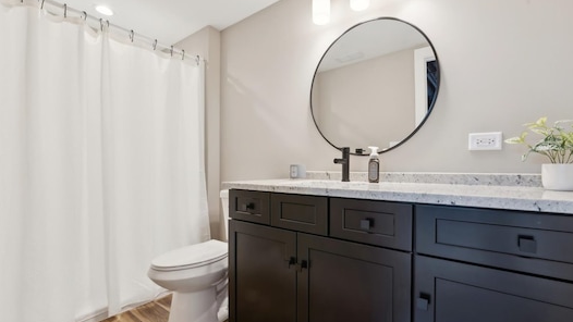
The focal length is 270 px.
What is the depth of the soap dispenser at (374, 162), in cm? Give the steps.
Edge pixels: (374, 146), (374, 182)
True span ≈ 20.5 cm
Apparent span = 182 − 146 = 36 px
Depth = focal length × true span / apparent span = 270 × 20.5 / 36 = 153.8 cm
